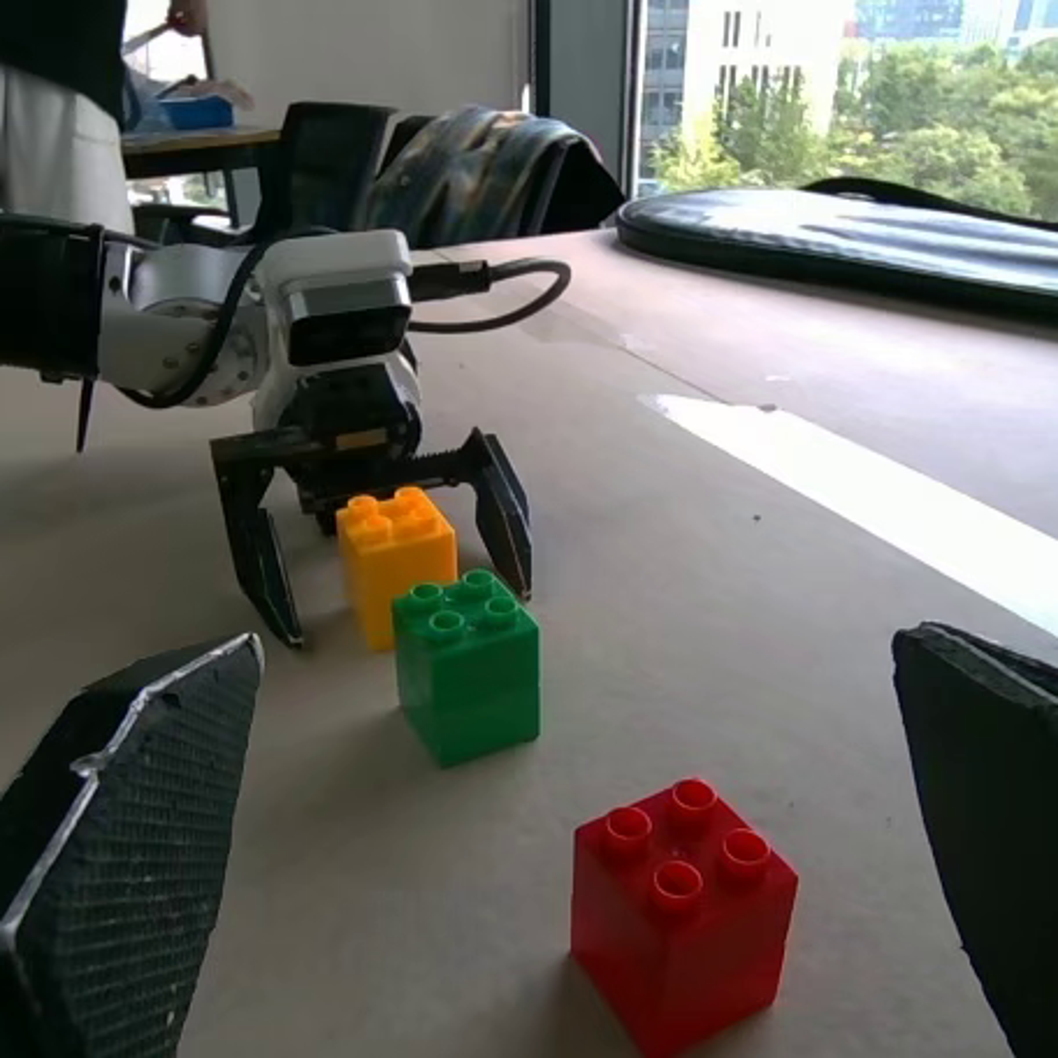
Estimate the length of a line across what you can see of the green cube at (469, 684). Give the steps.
Physical size ~ 4.7 cm
Opposite edges: (461, 582), (476, 757)
Size in pixels = sqrt((476 - 461)**2 + (757 - 582)**2) = 176 px
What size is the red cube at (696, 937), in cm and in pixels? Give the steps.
Physical size ~ 4.5 cm
Opposite edges: (628, 808), (739, 1018)
Size in pixels = sqrt((739 - 628)**2 + (1018 - 808)**2) = 238 px
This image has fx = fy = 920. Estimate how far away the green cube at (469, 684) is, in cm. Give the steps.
Distance from the camera = focal length * physical size / size in pixels = 920 * 4.7 / 176 = 24.6 cm
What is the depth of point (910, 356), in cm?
52.5
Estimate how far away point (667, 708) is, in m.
0.259
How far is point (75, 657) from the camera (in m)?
0.292
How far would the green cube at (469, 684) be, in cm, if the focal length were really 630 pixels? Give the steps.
Distance from the camera = focal length * physical size / size in pixels = 630 * 4.7 / 176 = 16.8 cm
